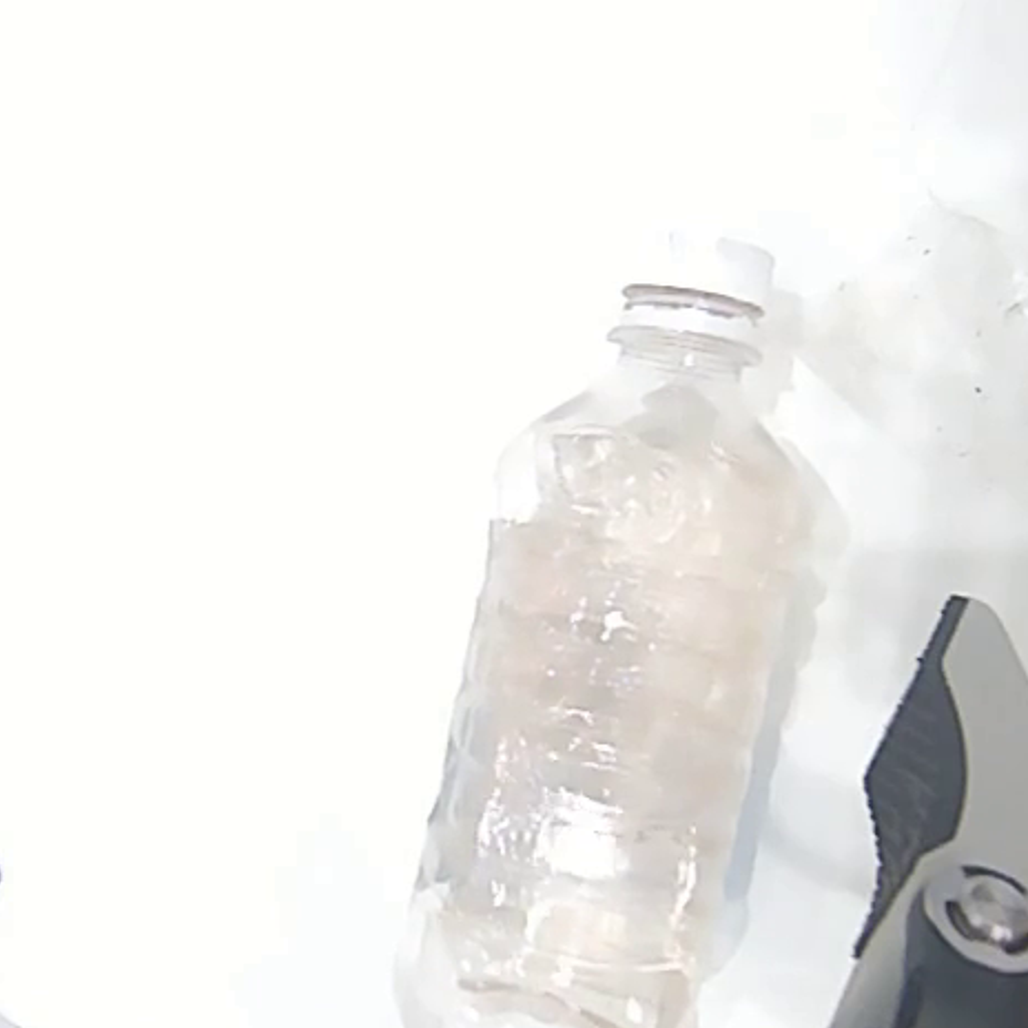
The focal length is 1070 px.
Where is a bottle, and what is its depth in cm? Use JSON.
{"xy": [650, 535], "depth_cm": 20.9}
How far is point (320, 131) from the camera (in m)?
0.28
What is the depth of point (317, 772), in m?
0.29
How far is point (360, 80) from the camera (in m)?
0.28
